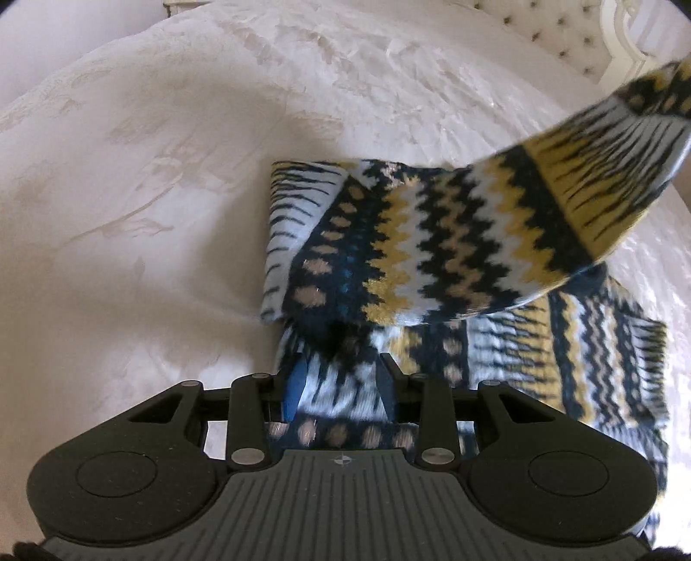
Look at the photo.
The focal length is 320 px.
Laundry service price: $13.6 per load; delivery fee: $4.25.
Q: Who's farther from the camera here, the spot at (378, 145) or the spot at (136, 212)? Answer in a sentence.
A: Between the spot at (378, 145) and the spot at (136, 212), the more distant from the lens is the spot at (378, 145).
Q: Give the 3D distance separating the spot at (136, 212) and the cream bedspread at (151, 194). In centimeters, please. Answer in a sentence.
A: The distance separating the spot at (136, 212) and the cream bedspread at (151, 194) is roughly 1.8 centimetres.
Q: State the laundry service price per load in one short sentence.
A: The laundry service costs $13.6 per load.
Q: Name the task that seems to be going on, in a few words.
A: Folding a patterned cloth
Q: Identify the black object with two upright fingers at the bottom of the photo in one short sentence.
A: It is a gripper.
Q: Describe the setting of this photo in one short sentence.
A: It is a bedroom, with a bed that has a pale cover and a tufted headboard.
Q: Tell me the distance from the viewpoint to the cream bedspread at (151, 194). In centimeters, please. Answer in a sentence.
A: The range from the camera to the cream bedspread at (151, 194) is 18.3 centimetres.
